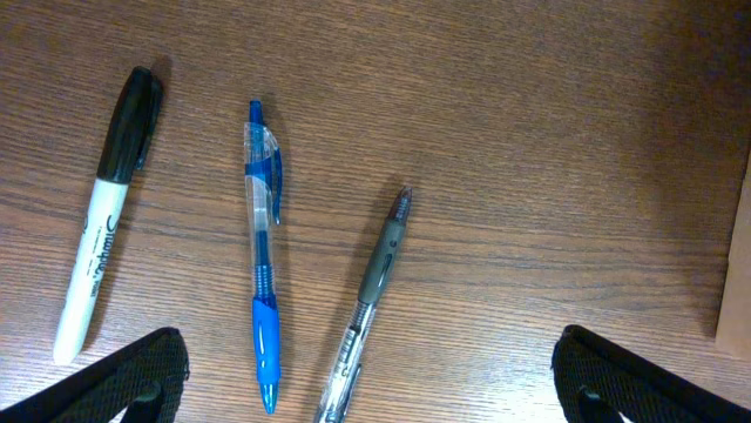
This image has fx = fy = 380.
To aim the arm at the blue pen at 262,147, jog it 5 cm left and 2 cm up.
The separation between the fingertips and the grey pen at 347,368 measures 9 cm.
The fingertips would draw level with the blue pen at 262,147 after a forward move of 9 cm.
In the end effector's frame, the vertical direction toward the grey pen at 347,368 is down.
